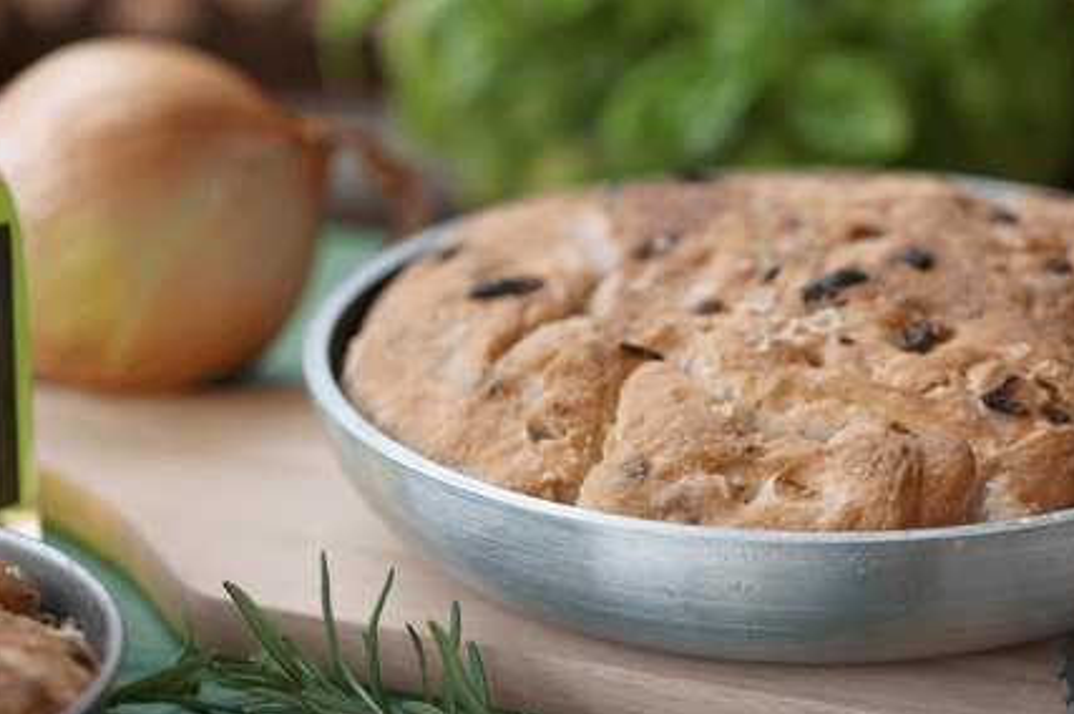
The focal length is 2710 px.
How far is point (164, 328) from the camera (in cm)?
69.4
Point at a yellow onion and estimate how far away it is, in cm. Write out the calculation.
Position in the image: (157, 209)
Endpoints: (101, 38), (212, 375)
Size in the image = sqrt((212 - 101)^2 + (375 - 38)^2) = 355 px
True size ≈ 9.1 cm
Depth = focal length * true size / size in the image = 2710 * 9.1 / 355 = 69.5 cm
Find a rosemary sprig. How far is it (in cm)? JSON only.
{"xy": [325, 697], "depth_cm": 52.5}
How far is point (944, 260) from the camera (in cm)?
59.1
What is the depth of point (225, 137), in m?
0.70
